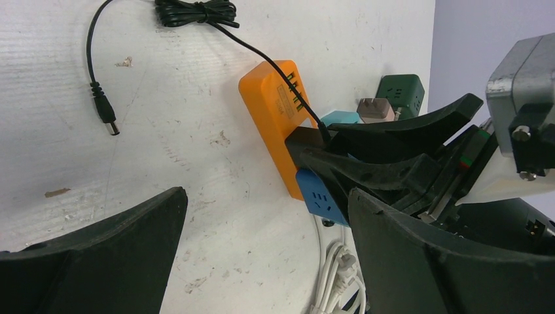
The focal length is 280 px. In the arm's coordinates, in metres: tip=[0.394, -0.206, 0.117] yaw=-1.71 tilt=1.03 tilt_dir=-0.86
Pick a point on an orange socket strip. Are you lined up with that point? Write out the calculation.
Orange socket strip: at (276, 110)
Where the gripper would land if lowered vertically: (169, 164)
Offset right in the image ≈ 0.087 m
Offset up in the image ≈ 0.040 m
Image right, in the arm's axes = (cos(yaw), sin(yaw)) = (cos(-1.71), sin(-1.71)) = (-0.139, -0.990)
Image up, in the arm's axes = (-sin(yaw), cos(yaw)) = (0.990, -0.139)
Move = offset right × image right + offset up × image up = 0.087 × (-0.139, -0.990) + 0.040 × (0.990, -0.139) = (0.028, -0.092) m
Target = tip + move = (0.394, -0.206) + (0.028, -0.092) = (0.422, -0.298) m
Length of the move = √(0.028² + (-0.092)²) = 0.096 m
Lined up (within 0.02 m)? 0.096 ≥ 0.02, so no
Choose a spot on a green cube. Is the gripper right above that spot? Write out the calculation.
Green cube: at (401, 88)
Where the gripper would land if lowered vertically: (169, 164)
Offset right in the image ≈ 0.356 m
Offset up in the image ≈ 0.072 m
Image right, in the arm's axes = (cos(yaw), sin(yaw)) = (cos(-1.71), sin(-1.71)) = (-0.139, -0.990)
Image up, in the arm's axes = (-sin(yaw), cos(yaw)) = (0.990, -0.139)
Move = offset right × image right + offset up × image up = 0.356 × (-0.139, -0.990) + 0.072 × (0.990, -0.139) = (0.022, -0.362) m
Target = tip + move = (0.394, -0.206) + (0.022, -0.362) = (0.416, -0.568) m
Length of the move = √(0.022² + (-0.362)²) = 0.363 m
Lined up (within 0.02 m)? 0.363 ≥ 0.02, so no
